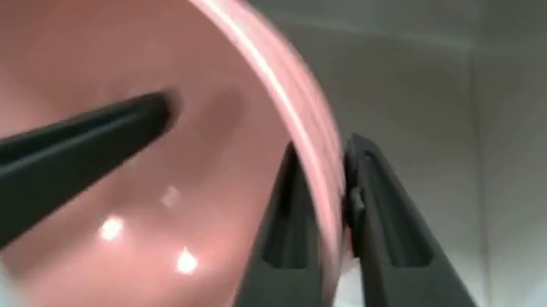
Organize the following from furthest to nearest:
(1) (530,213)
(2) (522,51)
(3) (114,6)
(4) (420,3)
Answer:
1. (4) (420,3)
2. (2) (522,51)
3. (1) (530,213)
4. (3) (114,6)

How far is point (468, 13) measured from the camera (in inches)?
21.84

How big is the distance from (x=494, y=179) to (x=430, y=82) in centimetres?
19.3

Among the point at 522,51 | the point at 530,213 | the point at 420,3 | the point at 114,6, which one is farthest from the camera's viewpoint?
the point at 420,3

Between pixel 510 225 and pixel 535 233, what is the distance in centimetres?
4.7

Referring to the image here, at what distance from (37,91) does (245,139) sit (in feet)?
0.267

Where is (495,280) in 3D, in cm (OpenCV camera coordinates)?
(18.2, 10.4, 31.2)

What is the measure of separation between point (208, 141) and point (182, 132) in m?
0.012

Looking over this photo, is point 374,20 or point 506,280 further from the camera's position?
point 374,20

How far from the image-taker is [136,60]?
0.154 meters

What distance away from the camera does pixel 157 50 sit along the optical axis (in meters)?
0.148

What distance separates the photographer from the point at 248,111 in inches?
5.83

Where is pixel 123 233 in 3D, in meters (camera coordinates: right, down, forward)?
(-0.062, 0.034, 0.174)

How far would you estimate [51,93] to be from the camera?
0.161 m

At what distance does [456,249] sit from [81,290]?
309 millimetres

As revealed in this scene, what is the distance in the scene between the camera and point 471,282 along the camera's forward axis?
0.328 meters

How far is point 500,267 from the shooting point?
1.002 ft

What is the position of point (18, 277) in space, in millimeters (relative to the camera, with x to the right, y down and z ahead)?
(-94, 46, 155)

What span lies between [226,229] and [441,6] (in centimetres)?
53.8

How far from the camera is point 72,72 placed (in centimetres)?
15.8

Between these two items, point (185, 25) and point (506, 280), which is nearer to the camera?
point (185, 25)

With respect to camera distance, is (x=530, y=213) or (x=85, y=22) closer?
(x=85, y=22)

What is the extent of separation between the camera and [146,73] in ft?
0.515
